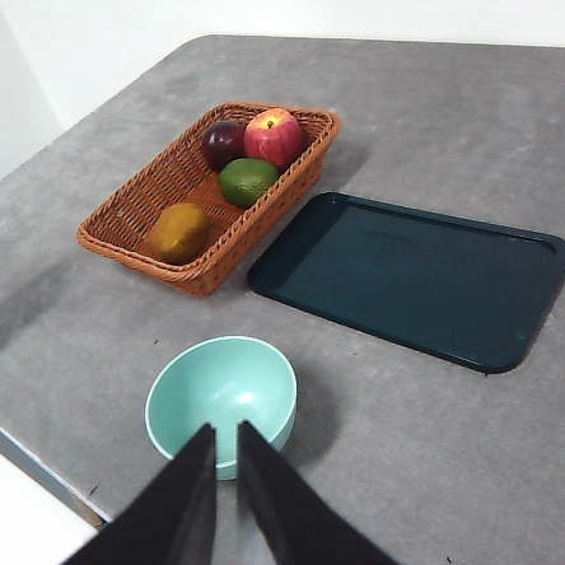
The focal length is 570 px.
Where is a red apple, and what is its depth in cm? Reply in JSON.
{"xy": [274, 136], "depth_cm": 64.2}
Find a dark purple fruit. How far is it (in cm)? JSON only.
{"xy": [223, 140], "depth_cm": 68.2}
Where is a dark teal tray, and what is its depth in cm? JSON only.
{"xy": [461, 292], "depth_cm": 51.0}
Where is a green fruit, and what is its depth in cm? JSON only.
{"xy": [246, 178], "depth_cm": 63.1}
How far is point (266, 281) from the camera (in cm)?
58.7
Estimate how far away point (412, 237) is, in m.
0.574
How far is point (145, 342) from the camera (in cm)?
57.8
